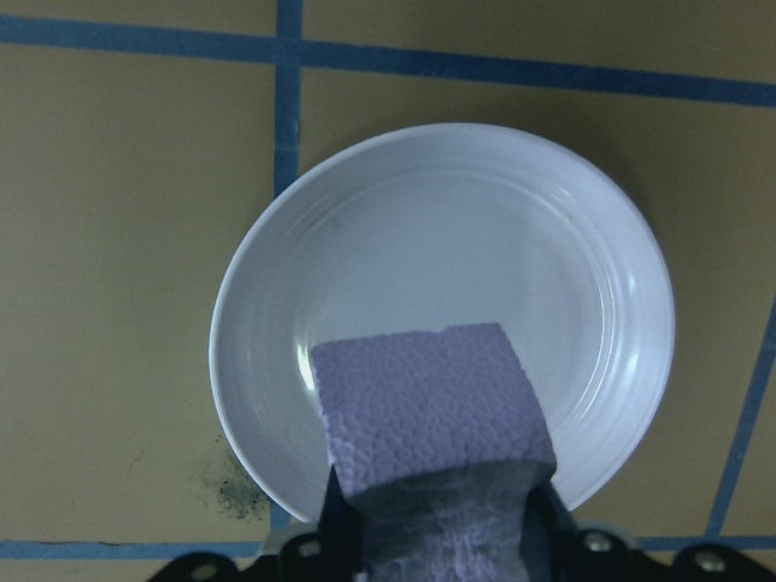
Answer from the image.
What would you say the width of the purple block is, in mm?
I'd estimate 54 millimeters.
